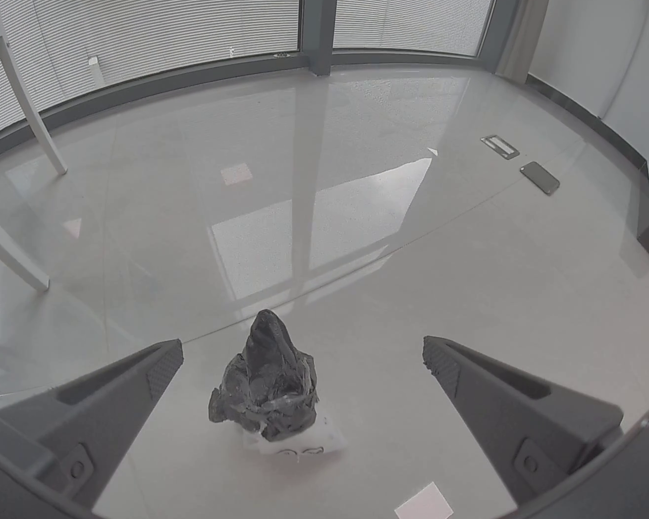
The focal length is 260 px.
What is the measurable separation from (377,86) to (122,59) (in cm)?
99.3

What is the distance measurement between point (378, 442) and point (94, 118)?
115.0 cm

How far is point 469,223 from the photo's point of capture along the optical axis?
50.2 centimetres

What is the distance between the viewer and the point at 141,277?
356mm

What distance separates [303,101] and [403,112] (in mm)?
340

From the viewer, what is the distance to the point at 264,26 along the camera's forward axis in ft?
2.42

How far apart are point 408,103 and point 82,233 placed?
1.04 metres

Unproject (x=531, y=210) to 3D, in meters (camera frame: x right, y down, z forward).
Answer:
(0.532, -0.104, 0.552)

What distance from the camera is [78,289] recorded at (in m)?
0.32

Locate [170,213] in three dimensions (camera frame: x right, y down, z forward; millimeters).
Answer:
(-293, -80, 431)

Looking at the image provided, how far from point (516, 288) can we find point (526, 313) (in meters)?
0.05

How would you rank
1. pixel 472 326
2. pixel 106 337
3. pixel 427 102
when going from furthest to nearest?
pixel 427 102, pixel 472 326, pixel 106 337

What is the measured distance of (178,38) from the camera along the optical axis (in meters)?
0.62

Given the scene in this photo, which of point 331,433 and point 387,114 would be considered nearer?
point 331,433

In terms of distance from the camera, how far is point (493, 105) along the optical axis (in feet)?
3.14

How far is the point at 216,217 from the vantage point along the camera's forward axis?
439mm

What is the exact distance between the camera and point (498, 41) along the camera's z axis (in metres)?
1.21

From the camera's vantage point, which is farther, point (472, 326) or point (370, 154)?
point (370, 154)

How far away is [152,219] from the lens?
0.42m

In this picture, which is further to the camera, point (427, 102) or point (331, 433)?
point (427, 102)

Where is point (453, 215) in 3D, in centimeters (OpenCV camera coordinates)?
(27.4, -8.6, 50.9)

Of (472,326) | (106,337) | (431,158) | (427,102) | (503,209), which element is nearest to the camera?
(106,337)

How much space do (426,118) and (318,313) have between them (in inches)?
29.51
